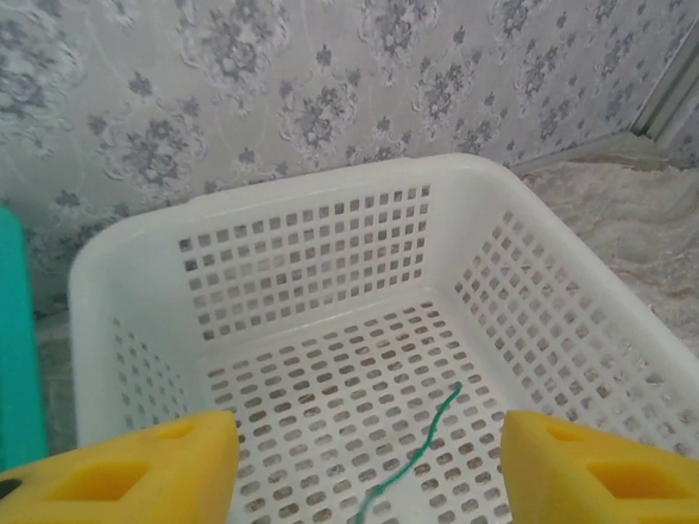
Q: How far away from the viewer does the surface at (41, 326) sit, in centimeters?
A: 32.2 centimeters
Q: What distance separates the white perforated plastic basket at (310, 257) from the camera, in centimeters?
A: 30.3 centimeters
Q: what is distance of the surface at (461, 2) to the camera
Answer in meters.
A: 0.332 meters
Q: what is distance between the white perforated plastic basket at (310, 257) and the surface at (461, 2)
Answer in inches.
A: 8.4 inches
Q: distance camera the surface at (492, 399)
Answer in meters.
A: 0.305 meters
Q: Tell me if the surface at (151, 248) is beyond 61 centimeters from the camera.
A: nope
